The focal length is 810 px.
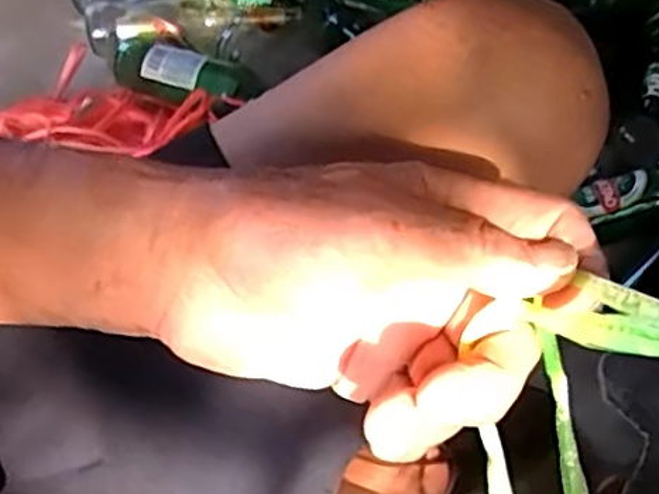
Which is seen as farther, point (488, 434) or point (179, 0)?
point (179, 0)

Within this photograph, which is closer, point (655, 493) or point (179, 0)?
point (655, 493)

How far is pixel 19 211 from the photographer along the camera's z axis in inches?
10.36

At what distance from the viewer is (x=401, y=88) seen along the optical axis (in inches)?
13.71

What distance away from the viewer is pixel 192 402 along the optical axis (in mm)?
343

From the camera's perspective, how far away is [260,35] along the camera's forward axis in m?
1.099

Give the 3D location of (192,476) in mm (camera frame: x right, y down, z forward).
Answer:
(-57, 97, 352)

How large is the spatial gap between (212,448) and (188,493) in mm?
21

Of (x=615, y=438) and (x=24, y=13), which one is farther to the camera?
(x=24, y=13)

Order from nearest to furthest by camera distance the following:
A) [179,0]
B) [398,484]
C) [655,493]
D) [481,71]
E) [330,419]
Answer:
[481,71]
[330,419]
[655,493]
[398,484]
[179,0]

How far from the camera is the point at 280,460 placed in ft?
1.236

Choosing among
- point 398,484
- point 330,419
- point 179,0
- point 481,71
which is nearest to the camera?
point 481,71

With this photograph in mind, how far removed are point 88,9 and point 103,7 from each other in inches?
0.95

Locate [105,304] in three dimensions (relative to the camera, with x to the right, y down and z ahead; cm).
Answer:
(-7.0, 1.8, 26.6)

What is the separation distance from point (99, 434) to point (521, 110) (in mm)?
217

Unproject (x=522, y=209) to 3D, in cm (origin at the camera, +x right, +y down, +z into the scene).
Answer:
(6.3, -1.2, 26.0)

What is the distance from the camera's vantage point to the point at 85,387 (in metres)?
0.335

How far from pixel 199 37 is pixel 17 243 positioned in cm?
88.2

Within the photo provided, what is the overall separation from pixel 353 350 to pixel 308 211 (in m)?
0.072

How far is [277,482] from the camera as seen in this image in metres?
0.381

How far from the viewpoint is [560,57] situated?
1.106 feet

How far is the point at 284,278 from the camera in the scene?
23.7 centimetres
